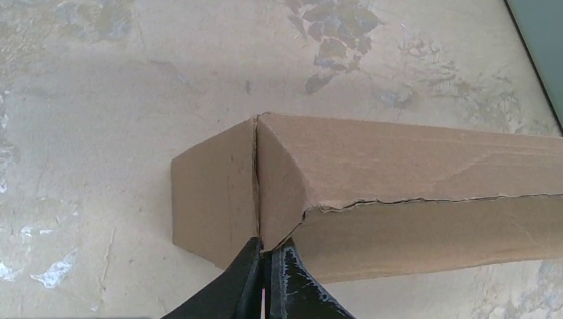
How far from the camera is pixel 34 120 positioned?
288mm

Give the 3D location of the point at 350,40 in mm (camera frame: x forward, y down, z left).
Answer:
(402, -111, -65)

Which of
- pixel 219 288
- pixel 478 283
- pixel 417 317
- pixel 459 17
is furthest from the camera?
pixel 459 17

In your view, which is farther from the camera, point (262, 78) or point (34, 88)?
point (262, 78)

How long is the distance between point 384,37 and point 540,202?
252mm

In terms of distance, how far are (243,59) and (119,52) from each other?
0.094m

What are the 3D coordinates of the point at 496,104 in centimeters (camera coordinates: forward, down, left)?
(47.2, -6.1, -23.9)

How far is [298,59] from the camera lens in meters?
0.377

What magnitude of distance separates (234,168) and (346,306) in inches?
8.93

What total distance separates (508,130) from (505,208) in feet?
1.031

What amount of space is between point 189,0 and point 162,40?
4.1cm

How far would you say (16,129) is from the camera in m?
0.283

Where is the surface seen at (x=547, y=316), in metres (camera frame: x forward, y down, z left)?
(0.461, 0.174, -0.296)

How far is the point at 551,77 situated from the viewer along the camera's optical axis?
488 mm

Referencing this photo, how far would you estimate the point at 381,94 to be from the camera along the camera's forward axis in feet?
1.340

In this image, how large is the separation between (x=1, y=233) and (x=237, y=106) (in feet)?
0.597

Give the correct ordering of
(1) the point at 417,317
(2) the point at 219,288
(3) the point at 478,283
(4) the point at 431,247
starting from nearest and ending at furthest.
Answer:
1. (2) the point at 219,288
2. (4) the point at 431,247
3. (1) the point at 417,317
4. (3) the point at 478,283

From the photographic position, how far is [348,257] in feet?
0.563

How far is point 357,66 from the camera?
40.2 cm

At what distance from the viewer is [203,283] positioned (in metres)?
0.317

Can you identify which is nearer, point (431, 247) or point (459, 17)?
point (431, 247)

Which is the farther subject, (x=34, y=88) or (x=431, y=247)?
(x=34, y=88)

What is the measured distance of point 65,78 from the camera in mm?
299
